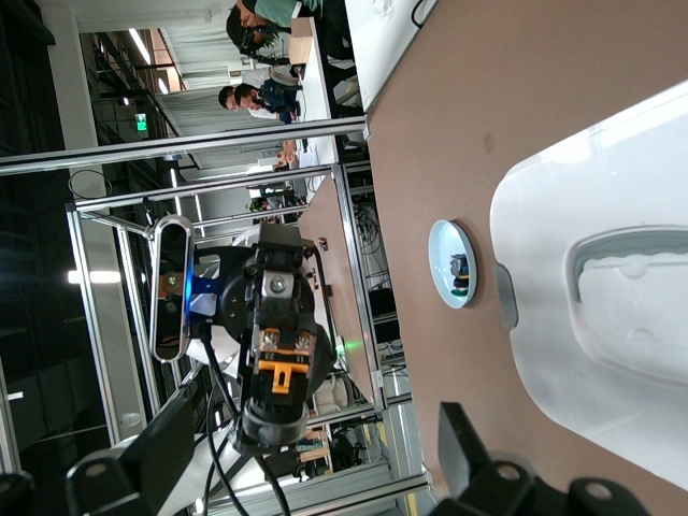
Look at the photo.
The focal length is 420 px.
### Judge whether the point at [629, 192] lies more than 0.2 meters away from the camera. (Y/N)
Y

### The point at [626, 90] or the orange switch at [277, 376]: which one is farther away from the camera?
The point at [626, 90]

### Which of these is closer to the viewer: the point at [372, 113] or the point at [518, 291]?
The point at [518, 291]

